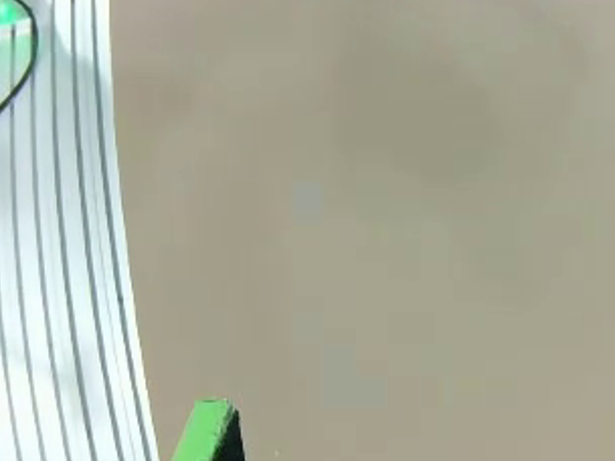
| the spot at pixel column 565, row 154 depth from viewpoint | 28 inches. |
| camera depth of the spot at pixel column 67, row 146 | 35 inches. |
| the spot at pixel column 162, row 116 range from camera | 29 inches. |
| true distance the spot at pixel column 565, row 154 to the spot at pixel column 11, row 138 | 26 inches. |
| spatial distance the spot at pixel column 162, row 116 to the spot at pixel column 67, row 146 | 8 inches. |
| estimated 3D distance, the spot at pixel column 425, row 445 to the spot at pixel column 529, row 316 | 6 inches. |
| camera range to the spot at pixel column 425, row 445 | 24 inches. |
